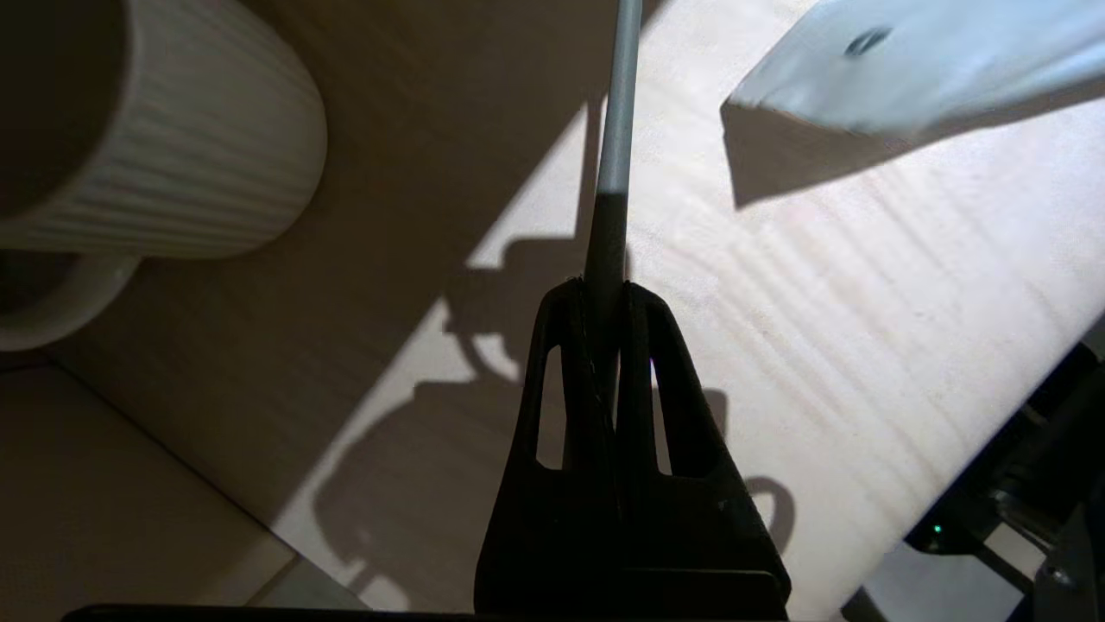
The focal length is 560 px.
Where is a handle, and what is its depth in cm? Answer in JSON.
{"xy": [47, 320], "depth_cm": 17.3}
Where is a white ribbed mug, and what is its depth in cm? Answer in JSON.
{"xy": [162, 145], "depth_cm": 13.2}
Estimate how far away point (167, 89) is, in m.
0.13
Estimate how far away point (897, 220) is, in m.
0.20
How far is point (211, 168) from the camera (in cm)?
15.1
